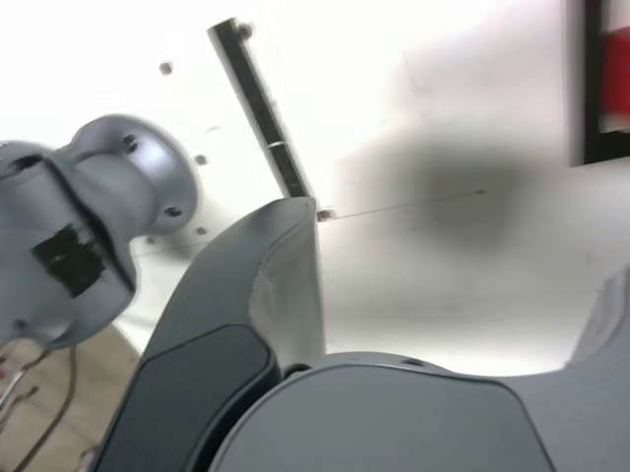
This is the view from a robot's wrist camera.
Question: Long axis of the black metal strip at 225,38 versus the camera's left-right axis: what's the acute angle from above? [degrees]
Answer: 68

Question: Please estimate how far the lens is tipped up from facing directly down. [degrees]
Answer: 38

